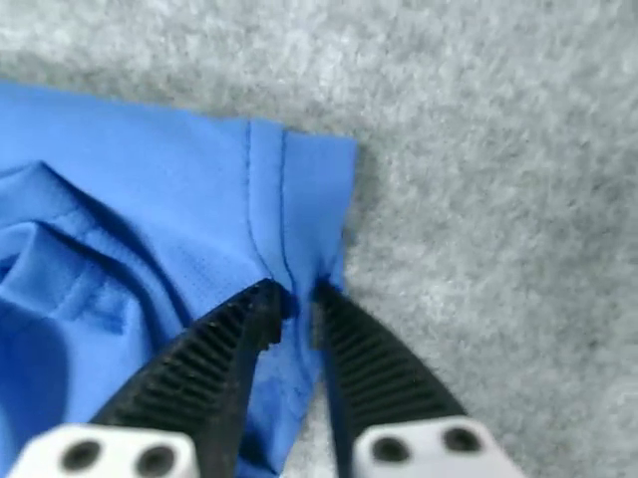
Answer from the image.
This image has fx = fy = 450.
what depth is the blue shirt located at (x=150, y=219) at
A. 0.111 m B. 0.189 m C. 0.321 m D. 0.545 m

A.

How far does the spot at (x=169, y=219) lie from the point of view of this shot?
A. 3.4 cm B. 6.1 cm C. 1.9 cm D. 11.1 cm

D.

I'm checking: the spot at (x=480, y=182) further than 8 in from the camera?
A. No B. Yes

A.

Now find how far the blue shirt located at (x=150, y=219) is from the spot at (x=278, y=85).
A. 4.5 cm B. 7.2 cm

A.

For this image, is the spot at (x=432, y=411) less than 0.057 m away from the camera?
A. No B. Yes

A.

